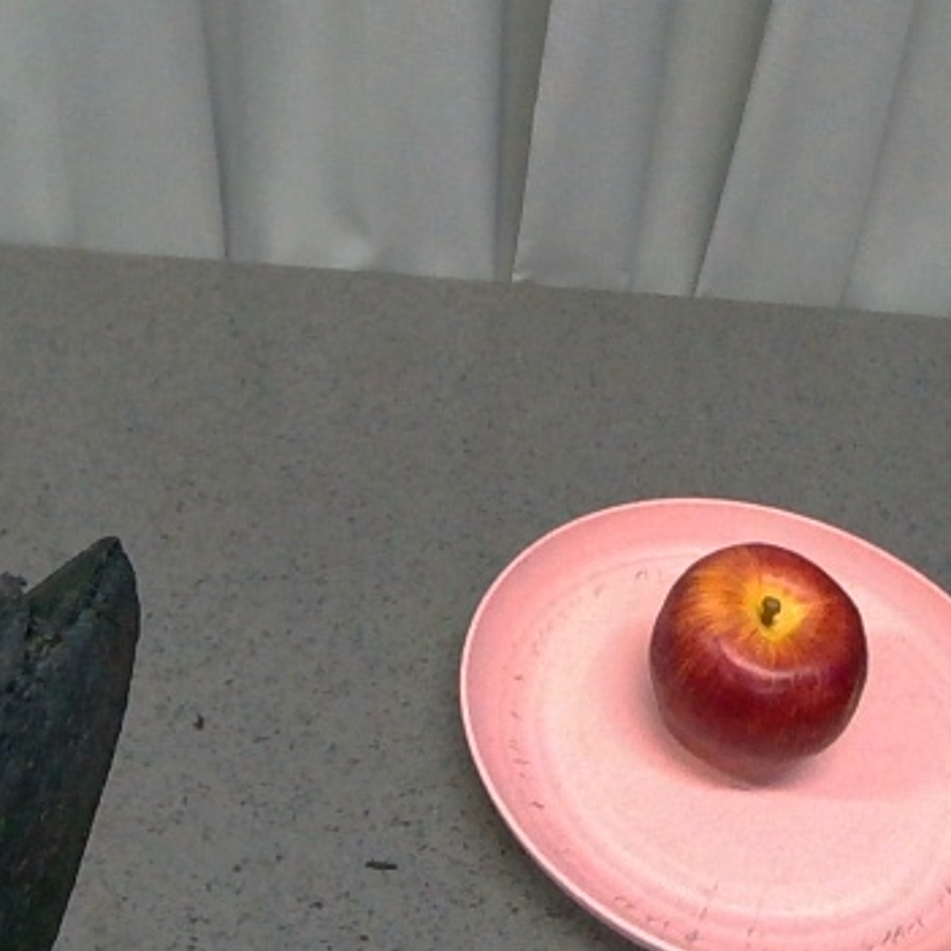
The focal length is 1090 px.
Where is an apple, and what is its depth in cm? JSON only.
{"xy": [759, 662], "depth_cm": 37.8}
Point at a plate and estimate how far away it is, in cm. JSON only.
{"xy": [868, 873], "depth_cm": 38.1}
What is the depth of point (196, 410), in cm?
60.3
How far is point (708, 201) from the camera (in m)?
0.72
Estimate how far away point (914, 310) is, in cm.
74.6
